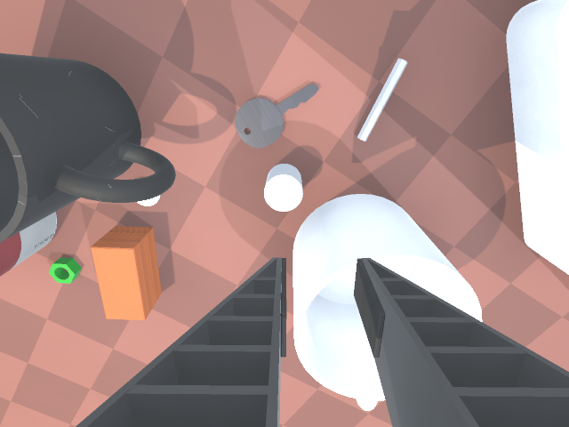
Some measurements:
Q: Report the depth value at the block at [127, 272]. (in cm) Leave out the unit.
A: 20.1
Q: Which one is farther, camera-wise: the mug at [335, 309] or the cylinder at [284, 188]?
A: mug
Q: Is it the case that the key at [268, 117] is closer to the camera than the surface at [540, 320]?
A: Yes
Q: What's the depth to the surface at [6, 154]? (in cm) Leave out the unit.
A: 18.1
Q: What's the 3D distance the block at [127, 272] to the key at [268, 117]? (in cm) Leave out the unit.
A: 12.8
